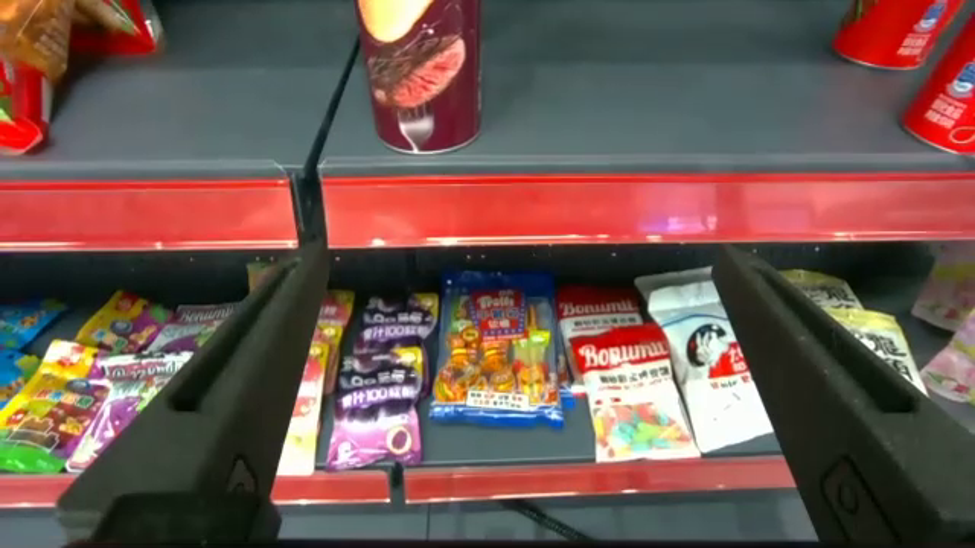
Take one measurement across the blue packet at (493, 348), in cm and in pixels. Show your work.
Actual span: about 14.9 cm
Endpoints: (441, 347), (555, 350)
Span in pixels = sqrt((555 - 441)^2 + (350 - 347)^2) = 114 px
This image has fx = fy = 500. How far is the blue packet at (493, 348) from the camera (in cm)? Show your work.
Depth = focal length * actual span / span in pixels = 500 * 14.9 / 114 = 65.4 cm
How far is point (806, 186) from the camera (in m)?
0.285
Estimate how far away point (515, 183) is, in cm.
27.9
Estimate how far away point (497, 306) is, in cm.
68.9
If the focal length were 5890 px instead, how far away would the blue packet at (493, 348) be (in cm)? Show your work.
Depth = focal length * actual span / span in pixels = 5890 * 14.9 / 114 = 769.8 cm
